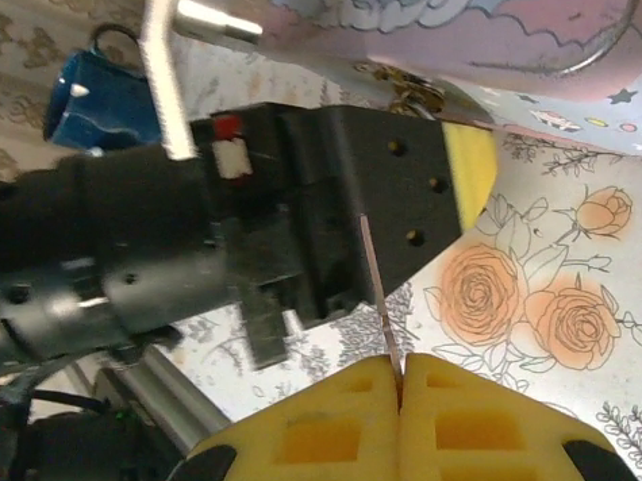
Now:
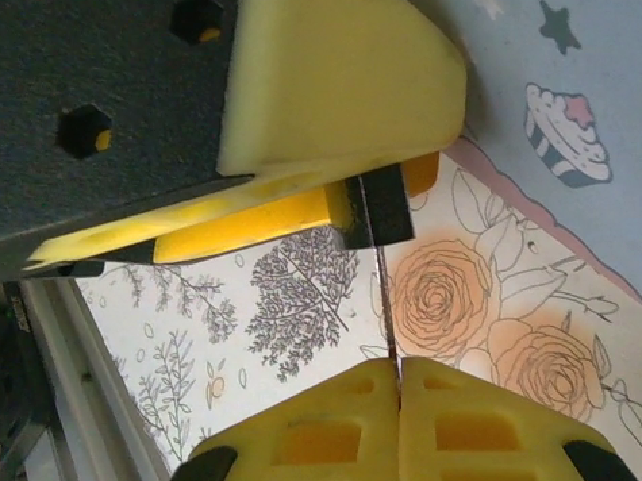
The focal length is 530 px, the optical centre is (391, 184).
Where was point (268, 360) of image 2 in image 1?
hidden
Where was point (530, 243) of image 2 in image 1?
[535, 230]
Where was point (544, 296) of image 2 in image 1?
[556, 267]
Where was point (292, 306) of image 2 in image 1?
[369, 334]
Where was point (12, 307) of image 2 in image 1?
[133, 409]
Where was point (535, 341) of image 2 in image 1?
[560, 302]
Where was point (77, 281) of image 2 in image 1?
[182, 371]
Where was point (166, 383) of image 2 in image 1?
hidden
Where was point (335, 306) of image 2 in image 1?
[403, 323]
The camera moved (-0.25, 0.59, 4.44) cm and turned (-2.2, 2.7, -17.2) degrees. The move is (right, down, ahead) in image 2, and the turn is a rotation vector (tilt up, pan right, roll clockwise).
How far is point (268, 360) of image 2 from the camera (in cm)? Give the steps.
Match in image 1: hidden, so can't triangulate
Depth ≈ 19.4 cm
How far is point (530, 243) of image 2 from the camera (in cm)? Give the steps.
Match in image 1: (535, 230)
Lens distortion: small
Without the rotation = (535, 230) rotated by (2.2, -2.7, 17.2) degrees = (492, 246)
Shift in x = 492 - 530 = -38 px
Pixels from centre = 492 - 391 = 101 px
Depth = (focal length × move right - pixels from centre × move ahead) / shift = (530 × (-0.25) - 101 × 4.44) / (-38) = (-132.5 - 448.44) / (-38) = -580.94 / (-38) = 15.3 cm
